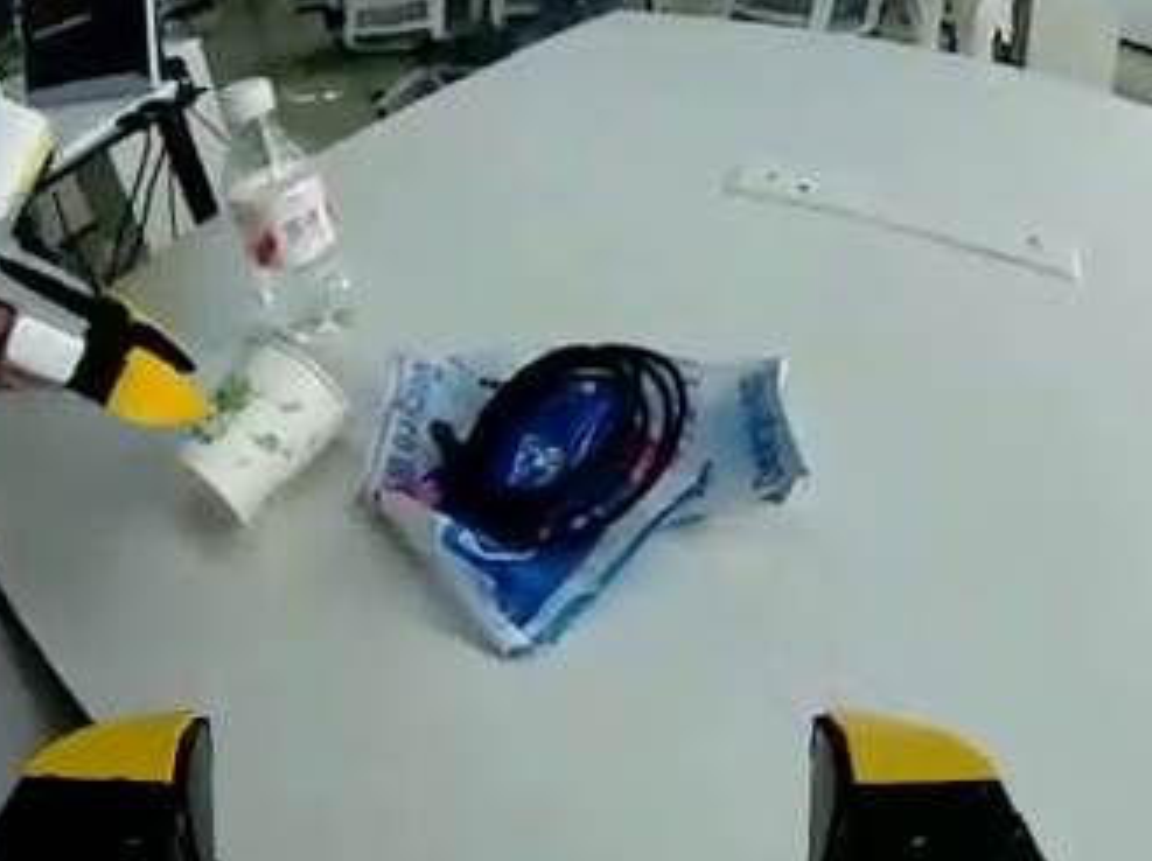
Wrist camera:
Which border of the frame, right or left, lies nearest the paper cup?
left
Scrolling through this picture from its lower end, which of the white power strip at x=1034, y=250 or the paper cup do you come across first?
the paper cup
If the image were rotated 180 degrees, which side of the white power strip would the paper cup be on, left or right?
right
If you guide a person facing the camera toward the white power strip by clock directions, with 12 straight ahead, is it closer to 9 o'clock or 3 o'clock?
9 o'clock
